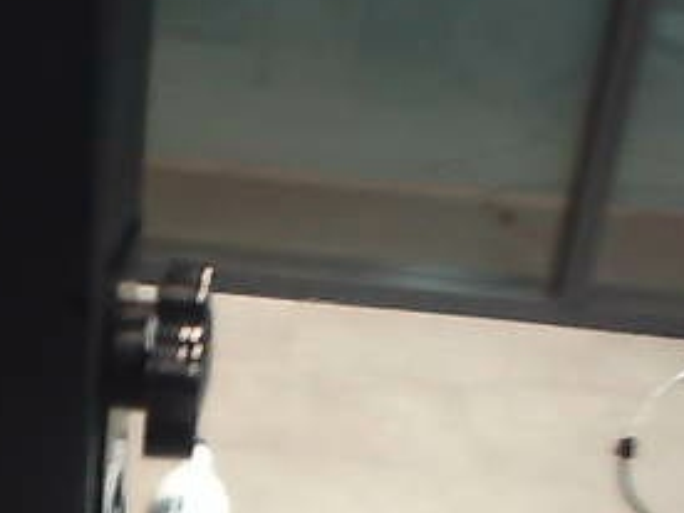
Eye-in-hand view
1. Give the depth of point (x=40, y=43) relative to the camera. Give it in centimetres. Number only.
9.7
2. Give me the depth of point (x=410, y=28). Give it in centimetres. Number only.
202.6
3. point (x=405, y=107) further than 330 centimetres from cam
no
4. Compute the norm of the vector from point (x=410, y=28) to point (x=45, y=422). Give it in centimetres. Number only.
196.5
